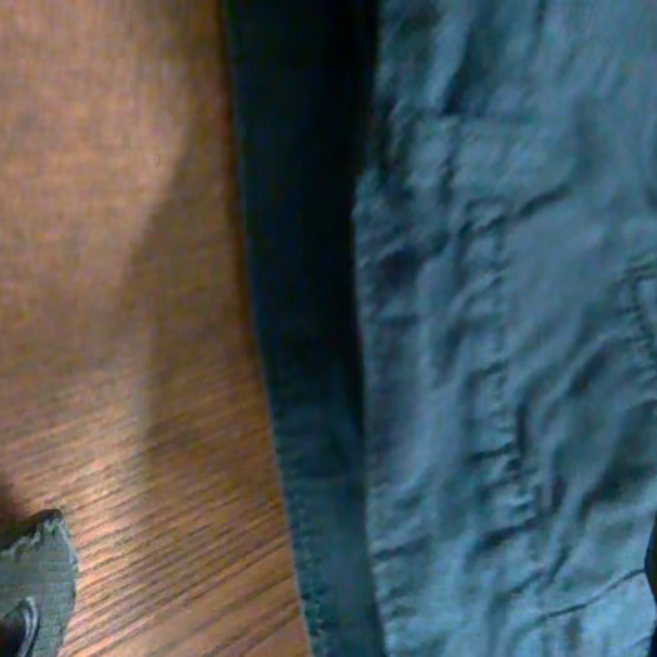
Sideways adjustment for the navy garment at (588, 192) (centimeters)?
right by 5.9

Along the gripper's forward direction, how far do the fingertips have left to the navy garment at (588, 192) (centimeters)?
8.4

